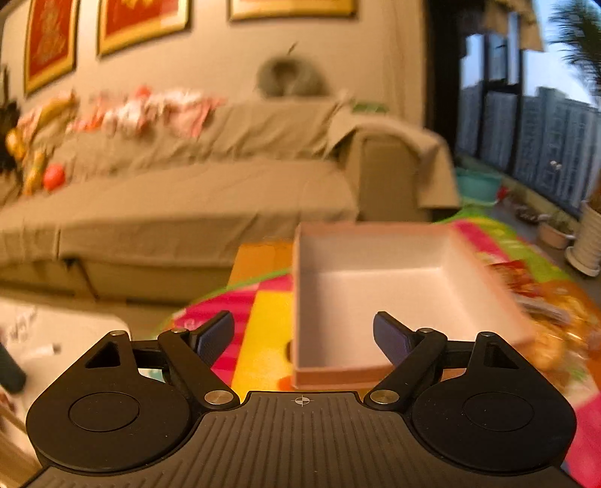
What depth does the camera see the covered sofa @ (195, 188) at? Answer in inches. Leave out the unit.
34.5
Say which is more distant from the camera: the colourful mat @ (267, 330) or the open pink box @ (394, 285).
open pink box
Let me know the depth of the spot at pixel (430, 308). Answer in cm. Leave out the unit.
27.0
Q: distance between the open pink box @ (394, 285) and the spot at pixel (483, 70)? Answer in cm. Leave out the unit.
351.7
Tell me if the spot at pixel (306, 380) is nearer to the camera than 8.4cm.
no
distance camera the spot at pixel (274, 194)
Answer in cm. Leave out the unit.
82.5
